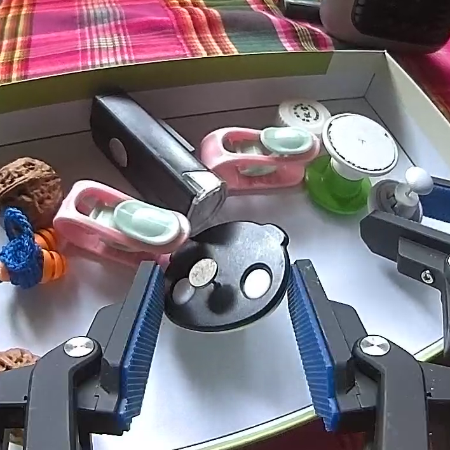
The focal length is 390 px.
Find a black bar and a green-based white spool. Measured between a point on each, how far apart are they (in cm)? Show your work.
Black bar: pixel (156, 152), depth ≈ 14.0 cm
Green-based white spool: pixel (352, 152), depth ≈ 15.0 cm
Offset across the image ≈ 7.5 cm
Depth offset = 15.0 - 14.0 = 1.0 cm
Straight-line distance = √(offset across the image² + depth offset²) = √(7.5² + 1.0²) = 7.6 cm
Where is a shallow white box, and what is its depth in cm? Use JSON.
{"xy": [392, 79], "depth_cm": 20.0}
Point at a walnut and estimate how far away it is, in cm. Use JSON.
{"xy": [24, 177], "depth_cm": 12.9}
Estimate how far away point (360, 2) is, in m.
0.235
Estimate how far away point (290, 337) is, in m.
0.131
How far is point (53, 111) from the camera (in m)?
0.164
